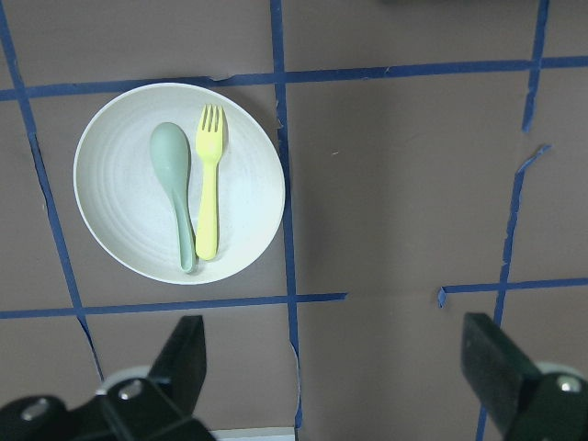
distance camera the pale-yellow fork at (208, 197)
Tell me briefly. Answer: 0.422m from the camera.
distance camera the grey-green spoon at (179, 184)
Tell me briefly. Answer: 0.413m from the camera.
Is the grey-green spoon at (179, 184) positioned to the left or right of the gripper in this frame? Tell me briefly. Answer: Left, I think.
